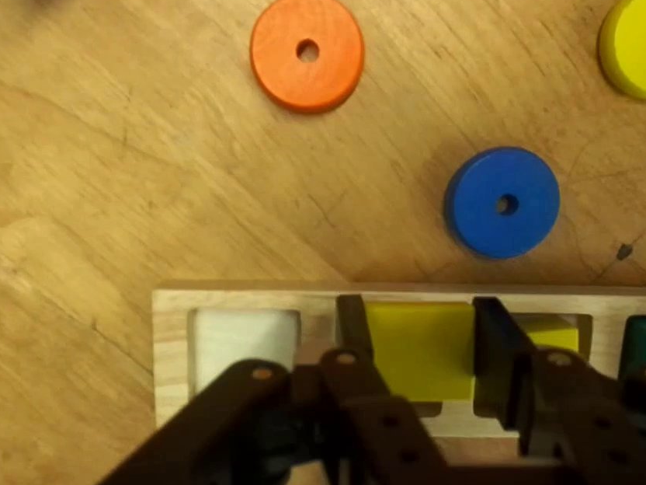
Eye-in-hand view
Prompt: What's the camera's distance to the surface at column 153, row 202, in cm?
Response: 19.9

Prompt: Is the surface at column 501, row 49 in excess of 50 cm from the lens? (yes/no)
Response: No

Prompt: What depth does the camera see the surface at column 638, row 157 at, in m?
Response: 0.201

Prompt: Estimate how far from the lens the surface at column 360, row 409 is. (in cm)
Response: 9.9

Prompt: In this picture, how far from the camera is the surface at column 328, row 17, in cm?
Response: 18.2

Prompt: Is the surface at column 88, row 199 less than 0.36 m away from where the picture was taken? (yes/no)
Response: Yes

